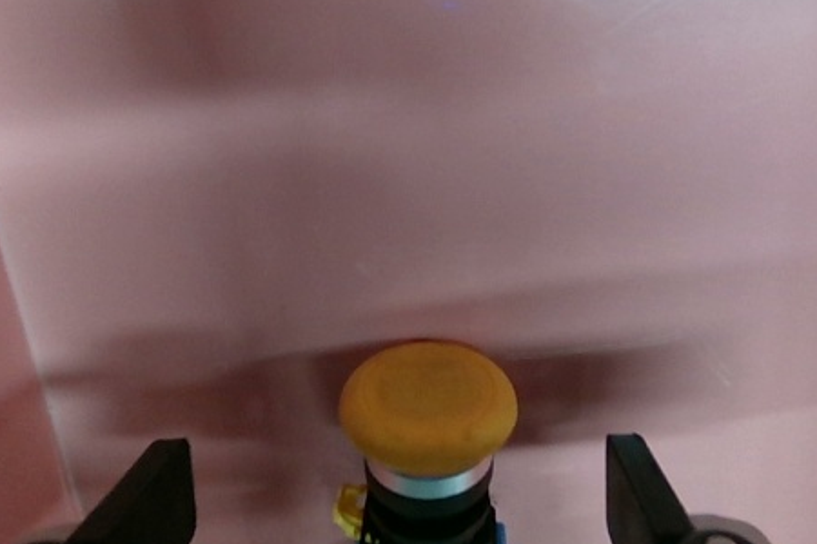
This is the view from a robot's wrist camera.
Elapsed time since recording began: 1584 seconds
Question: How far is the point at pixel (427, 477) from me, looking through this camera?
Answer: 15.1 cm.

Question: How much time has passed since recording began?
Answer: 1584 seconds have passed since recording began.

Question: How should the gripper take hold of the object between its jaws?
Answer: Center the jaws on either side of it and close them slowly, so that they grip it evenly without tipping it.

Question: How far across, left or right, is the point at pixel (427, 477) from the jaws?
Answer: Right: 0.6 cm.

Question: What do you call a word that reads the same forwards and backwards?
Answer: A palindrome.

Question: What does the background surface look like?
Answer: It is a smooth, slightly shiny pinkish surface with blurry shadows and reflections.

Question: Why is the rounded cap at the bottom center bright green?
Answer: It isn't green; it's orange-yellow.

